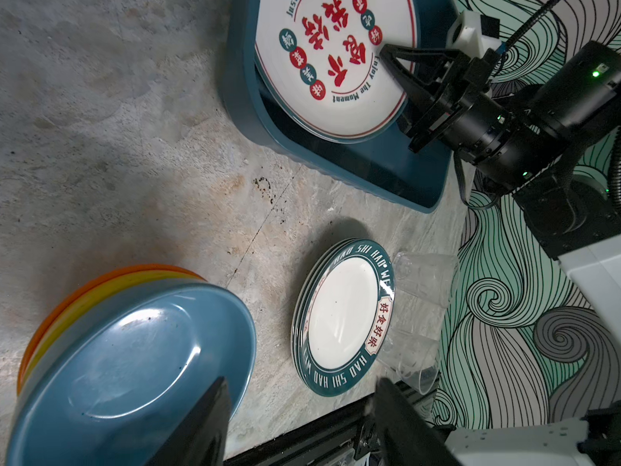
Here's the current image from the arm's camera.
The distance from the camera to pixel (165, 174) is 8.0 inches.
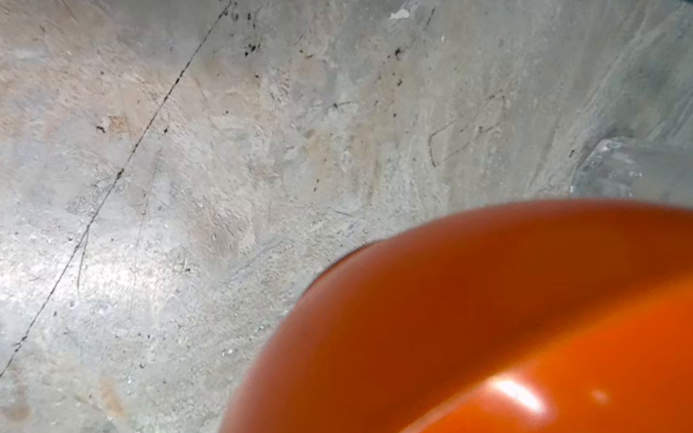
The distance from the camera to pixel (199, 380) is 10.6 inches.
